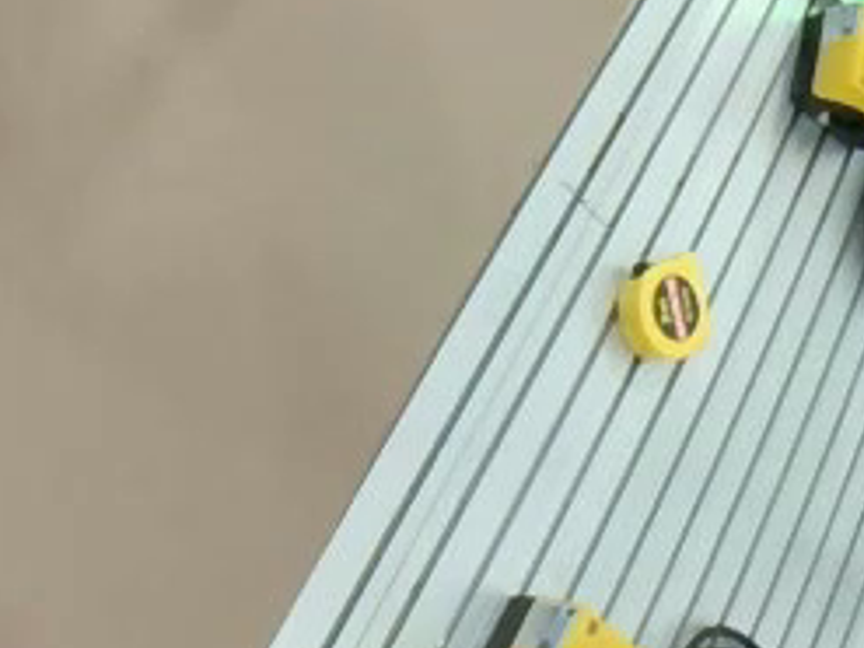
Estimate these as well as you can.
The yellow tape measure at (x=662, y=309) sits 74.6 cm from the camera.
